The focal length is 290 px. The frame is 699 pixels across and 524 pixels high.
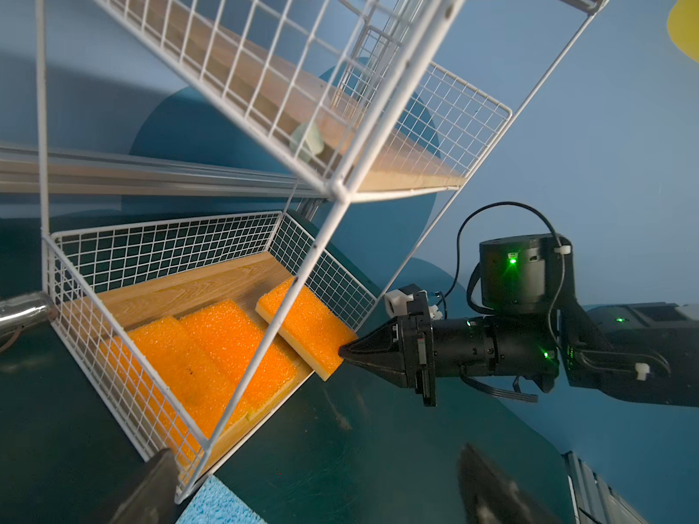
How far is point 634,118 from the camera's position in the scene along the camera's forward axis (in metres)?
0.492

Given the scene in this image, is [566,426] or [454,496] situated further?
[566,426]

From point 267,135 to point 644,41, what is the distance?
2.048 ft

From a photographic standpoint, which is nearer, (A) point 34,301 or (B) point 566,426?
(A) point 34,301

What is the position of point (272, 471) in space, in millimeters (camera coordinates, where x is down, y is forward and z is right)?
(171, 239, -68)

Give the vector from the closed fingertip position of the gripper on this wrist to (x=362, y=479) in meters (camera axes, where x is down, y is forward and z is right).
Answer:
(0.146, 0.194, 0.023)

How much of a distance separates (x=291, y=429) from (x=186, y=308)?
160 mm

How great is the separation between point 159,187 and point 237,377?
0.759 ft

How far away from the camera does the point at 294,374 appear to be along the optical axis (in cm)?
29.0

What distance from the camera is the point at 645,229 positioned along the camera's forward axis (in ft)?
1.647

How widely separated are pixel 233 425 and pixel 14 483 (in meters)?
0.131

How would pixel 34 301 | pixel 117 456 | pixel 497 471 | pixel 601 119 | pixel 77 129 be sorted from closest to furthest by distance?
pixel 497 471
pixel 117 456
pixel 34 301
pixel 77 129
pixel 601 119

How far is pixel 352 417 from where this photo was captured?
0.332 m

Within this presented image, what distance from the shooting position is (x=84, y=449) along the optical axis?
177 millimetres

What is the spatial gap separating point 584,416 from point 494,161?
0.446m

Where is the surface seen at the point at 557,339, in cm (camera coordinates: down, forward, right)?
(6.2, 26.3, 17.2)

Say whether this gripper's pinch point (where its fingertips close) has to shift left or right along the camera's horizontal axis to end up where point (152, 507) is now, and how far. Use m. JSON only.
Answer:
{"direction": "left", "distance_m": 0.040}

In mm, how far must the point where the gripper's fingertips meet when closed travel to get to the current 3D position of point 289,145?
94

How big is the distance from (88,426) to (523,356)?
345 millimetres

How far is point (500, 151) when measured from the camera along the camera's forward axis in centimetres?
56.3

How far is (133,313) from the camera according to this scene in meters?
0.253

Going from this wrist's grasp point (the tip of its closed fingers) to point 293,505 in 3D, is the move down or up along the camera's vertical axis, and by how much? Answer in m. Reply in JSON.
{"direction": "down", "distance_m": 0.133}

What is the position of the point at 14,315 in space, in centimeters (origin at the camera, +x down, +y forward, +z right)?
(3.7, 19.3, -25.3)

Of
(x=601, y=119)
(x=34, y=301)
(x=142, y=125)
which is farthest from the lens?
(x=601, y=119)

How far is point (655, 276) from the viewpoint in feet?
1.652

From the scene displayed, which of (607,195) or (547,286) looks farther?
(607,195)

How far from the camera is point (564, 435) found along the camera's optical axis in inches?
21.89
